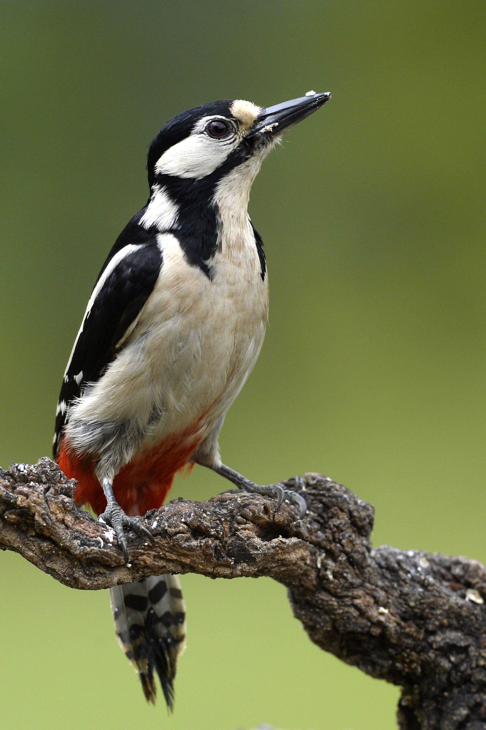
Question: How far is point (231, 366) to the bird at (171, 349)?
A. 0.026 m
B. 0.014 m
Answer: A

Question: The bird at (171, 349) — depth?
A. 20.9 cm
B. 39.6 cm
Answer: B

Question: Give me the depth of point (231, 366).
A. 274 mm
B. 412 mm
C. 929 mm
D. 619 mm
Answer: B

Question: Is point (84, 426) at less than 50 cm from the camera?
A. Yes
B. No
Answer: A

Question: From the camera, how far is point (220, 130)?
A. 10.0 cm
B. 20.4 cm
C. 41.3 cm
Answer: C

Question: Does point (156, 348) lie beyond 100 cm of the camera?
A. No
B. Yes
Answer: A

